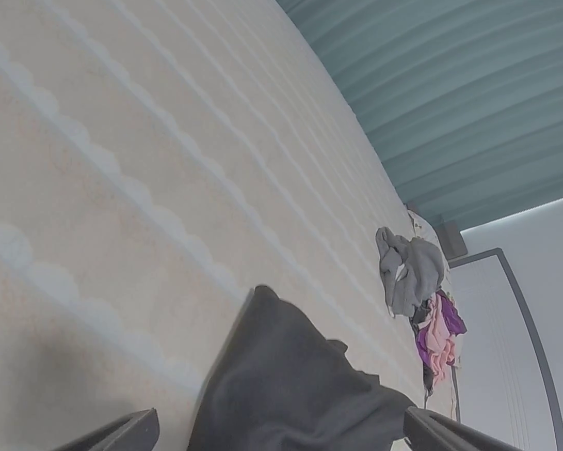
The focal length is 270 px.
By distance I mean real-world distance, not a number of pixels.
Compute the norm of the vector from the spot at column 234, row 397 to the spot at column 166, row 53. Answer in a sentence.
The distance separating the spot at column 234, row 397 and the spot at column 166, row 53 is roughly 31.2 cm.

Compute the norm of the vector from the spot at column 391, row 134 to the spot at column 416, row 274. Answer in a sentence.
The distance separating the spot at column 391, row 134 and the spot at column 416, row 274 is roughly 123.9 cm.

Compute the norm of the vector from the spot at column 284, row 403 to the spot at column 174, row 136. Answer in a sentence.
The distance separating the spot at column 284, row 403 and the spot at column 174, row 136 is roughly 22.2 cm.

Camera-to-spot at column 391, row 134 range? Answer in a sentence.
The distance from the camera to the spot at column 391, row 134 is 151.5 cm.

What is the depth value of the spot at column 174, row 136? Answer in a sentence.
In camera coordinates, the spot at column 174, row 136 has a depth of 21.0 cm.

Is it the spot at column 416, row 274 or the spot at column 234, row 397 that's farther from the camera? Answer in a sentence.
Of the spot at column 416, row 274 and the spot at column 234, row 397, the more remote from the camera is the spot at column 416, row 274.

